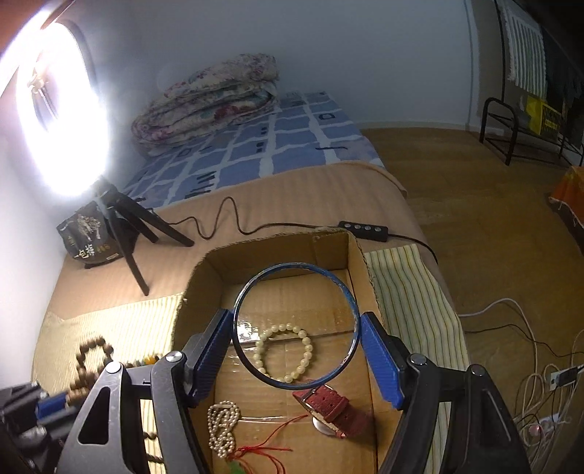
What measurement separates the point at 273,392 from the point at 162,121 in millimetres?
1134

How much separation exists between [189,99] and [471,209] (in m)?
1.30

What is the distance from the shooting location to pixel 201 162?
25.59 inches

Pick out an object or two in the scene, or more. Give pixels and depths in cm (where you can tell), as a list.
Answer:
- thin blue bangle (244, 291)
- pearl chain (221, 425)
- red-strapped watch (329, 405): 12.3 cm
- cream bead bracelet (305, 341)

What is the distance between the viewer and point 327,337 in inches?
8.22

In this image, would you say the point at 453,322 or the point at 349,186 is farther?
the point at 349,186

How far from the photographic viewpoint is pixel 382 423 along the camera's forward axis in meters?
0.13

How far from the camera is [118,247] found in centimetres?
37.3

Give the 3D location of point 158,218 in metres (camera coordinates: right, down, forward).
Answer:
(-0.222, -0.057, 0.317)

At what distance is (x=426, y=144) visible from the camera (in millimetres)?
1086

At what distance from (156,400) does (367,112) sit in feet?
5.36

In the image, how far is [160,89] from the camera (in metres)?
0.70

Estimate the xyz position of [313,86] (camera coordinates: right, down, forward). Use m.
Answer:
(0.121, -1.037, 1.105)

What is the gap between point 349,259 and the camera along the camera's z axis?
23.5 cm

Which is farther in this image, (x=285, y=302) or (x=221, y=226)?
(x=221, y=226)

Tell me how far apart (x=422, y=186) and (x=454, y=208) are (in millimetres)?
179

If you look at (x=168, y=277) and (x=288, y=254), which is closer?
(x=288, y=254)

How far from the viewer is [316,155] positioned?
49.5 centimetres
